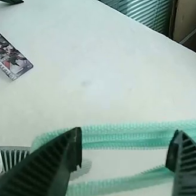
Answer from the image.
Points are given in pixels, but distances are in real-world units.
The spot at pixel (29, 186) and the spot at pixel (138, 108) are 13 inches apart.
The spot at pixel (138, 108) sits 16 inches from the camera.
From the spot at pixel (140, 116) to the spot at pixel (144, 43) it is 7 inches.
Measured from the camera, the closer of the spot at pixel (20, 13) and the spot at pixel (64, 114) is the spot at pixel (64, 114).
Along the camera's viewing axis, the spot at pixel (29, 186) is 4 inches out.
The straight-line distance between the spot at pixel (20, 13) and the spot at pixel (29, 91) is 9 inches.
